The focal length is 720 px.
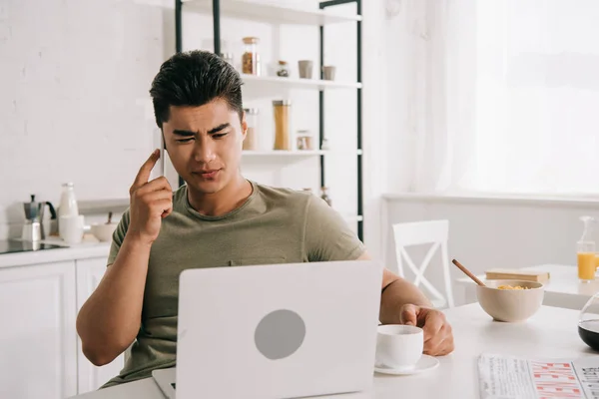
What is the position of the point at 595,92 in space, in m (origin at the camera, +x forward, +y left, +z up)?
(3.53, -1.45, 0.52)

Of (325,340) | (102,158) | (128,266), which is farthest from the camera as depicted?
(102,158)

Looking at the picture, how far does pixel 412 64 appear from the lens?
4.25 metres

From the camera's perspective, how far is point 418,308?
1436mm

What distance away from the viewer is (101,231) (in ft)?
9.20

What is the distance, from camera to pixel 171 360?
1.49 metres

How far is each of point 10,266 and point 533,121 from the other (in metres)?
2.64

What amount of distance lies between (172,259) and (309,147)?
217 cm

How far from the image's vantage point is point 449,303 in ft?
10.4

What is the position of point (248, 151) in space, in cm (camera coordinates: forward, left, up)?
(329, 23, 22)

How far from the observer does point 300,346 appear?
106 centimetres

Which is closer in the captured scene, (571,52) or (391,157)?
(571,52)

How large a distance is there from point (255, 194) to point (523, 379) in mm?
742

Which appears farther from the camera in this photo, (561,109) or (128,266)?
(561,109)

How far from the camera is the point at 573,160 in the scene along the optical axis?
3.60m

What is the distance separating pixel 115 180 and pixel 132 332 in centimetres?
178

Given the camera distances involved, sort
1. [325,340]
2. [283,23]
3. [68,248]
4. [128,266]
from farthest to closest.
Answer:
[283,23]
[68,248]
[128,266]
[325,340]

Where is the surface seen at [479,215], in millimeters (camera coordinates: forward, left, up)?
(3846, -959, -88)

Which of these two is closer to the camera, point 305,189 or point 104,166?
point 104,166

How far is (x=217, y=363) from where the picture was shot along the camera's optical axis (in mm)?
1017

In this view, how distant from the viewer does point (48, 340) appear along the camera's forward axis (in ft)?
8.18

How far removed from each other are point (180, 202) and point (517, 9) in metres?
2.77

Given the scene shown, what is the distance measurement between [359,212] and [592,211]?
1.17 m
